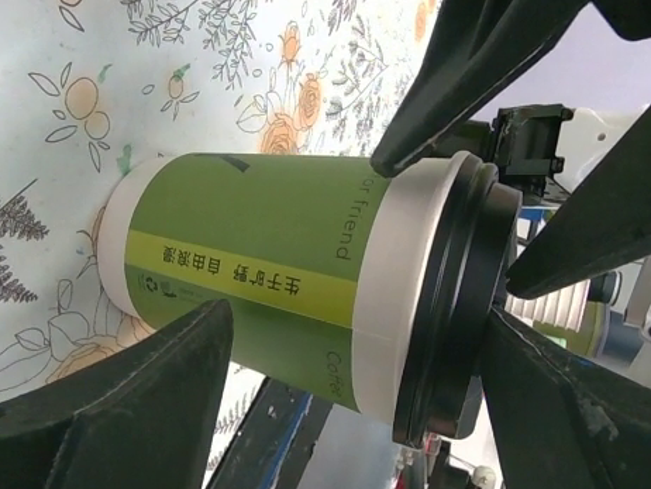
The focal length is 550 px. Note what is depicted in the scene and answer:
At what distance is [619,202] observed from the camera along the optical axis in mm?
145

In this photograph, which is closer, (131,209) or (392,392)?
(392,392)

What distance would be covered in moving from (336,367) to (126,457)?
70 millimetres

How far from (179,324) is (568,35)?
0.74 meters

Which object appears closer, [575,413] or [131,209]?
[575,413]

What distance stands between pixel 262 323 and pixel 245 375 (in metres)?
0.15

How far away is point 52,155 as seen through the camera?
16.2 centimetres

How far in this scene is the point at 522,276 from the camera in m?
0.16

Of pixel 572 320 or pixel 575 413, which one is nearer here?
pixel 575 413

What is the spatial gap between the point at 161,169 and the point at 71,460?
132 millimetres

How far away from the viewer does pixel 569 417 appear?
0.08 m

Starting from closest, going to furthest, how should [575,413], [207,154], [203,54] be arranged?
[575,413] < [207,154] < [203,54]

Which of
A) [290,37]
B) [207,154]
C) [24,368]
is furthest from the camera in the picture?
[290,37]

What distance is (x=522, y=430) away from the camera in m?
0.11

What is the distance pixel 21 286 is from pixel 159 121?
2.88 inches

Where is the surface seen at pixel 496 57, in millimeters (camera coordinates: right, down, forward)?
(35, -39, 112)

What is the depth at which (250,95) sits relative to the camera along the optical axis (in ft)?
0.82

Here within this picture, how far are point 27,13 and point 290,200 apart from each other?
0.273ft

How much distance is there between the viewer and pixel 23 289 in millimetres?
161

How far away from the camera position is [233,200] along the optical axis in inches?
6.46

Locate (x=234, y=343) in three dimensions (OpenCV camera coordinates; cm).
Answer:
(-2.7, 2.9, 16.5)

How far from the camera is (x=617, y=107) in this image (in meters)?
0.75

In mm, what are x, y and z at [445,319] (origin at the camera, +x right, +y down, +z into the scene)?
(29, 18, 132)
